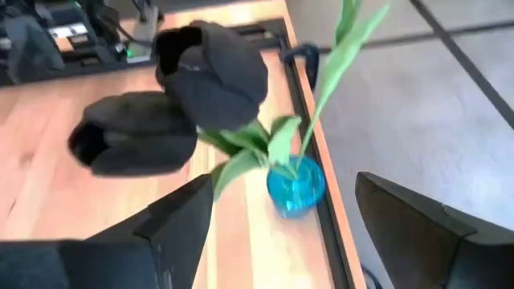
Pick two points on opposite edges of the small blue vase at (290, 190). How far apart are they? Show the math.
Actual span ≈ 6.5 cm
Endpoints: (272, 198), (323, 178)
Span in pixels = √((323 − 272)² + (198 − 178)²) = 55 px
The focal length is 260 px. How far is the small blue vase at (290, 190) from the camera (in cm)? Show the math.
Distance from the camera = focal length × actual span ÷ span in pixels = 260 × 6.5 ÷ 55 = 30.7 cm
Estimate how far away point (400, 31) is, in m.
1.823
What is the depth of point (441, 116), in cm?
140.8
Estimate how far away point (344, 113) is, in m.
1.493
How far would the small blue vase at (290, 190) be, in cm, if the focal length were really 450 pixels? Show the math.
Distance from the camera = focal length × actual span ÷ span in pixels = 450 × 6.5 ÷ 55 = 53.2 cm
